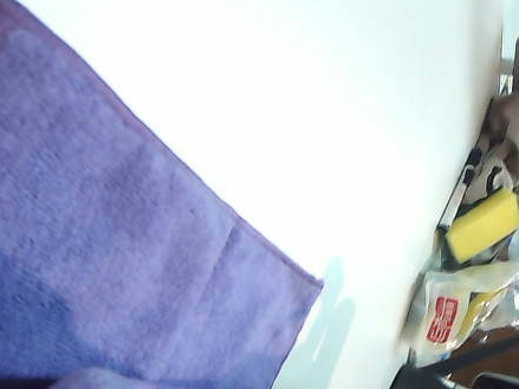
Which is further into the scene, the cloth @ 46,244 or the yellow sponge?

Farther: the yellow sponge

